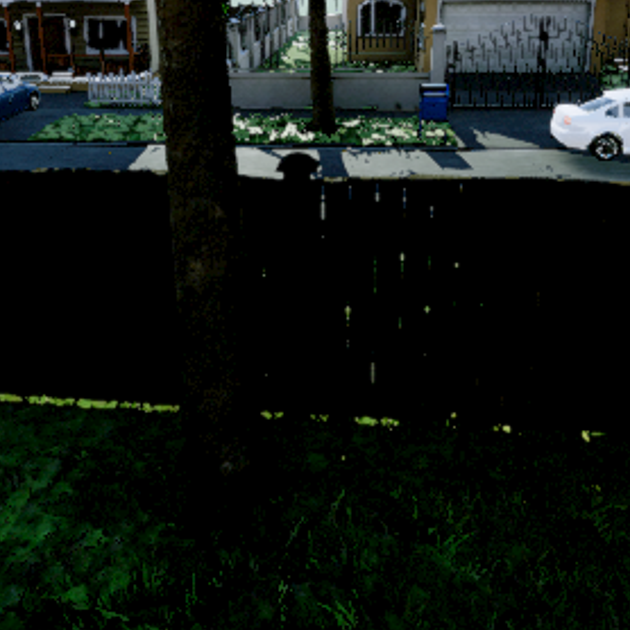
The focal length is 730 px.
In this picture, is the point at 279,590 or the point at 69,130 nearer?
the point at 279,590

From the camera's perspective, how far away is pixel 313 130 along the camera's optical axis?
18876 mm

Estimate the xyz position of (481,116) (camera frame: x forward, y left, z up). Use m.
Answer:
(20.47, -4.77, 5.86)

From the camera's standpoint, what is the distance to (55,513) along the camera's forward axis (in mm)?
6088

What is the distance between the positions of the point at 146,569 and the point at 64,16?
2468cm

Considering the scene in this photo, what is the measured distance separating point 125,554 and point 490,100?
1992cm

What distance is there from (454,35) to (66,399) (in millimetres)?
21248

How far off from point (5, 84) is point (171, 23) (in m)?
18.7

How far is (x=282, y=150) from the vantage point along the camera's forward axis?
57.5 feet

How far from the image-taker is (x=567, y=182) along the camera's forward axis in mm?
6132

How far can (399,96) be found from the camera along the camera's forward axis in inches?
836

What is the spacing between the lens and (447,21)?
24.2m

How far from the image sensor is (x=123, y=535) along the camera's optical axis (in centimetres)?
592

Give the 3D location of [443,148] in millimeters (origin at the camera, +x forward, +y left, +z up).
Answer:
(17749, -3159, 4277)

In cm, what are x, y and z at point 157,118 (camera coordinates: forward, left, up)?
(1991, 454, 575)

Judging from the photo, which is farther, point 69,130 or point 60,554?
point 69,130

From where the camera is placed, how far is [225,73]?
4.87 m

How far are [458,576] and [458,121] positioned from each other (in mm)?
16335

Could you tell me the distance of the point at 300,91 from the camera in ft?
70.1

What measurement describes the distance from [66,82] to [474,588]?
23.3 meters
